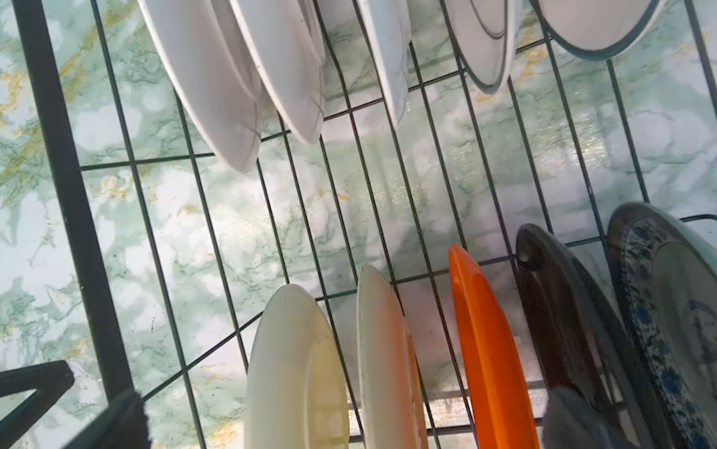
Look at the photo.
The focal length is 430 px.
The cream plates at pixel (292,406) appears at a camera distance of 0.204 meters.
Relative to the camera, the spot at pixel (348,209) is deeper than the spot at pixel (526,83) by 0.042 meters.
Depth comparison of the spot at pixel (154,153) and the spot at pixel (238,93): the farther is the spot at pixel (154,153).
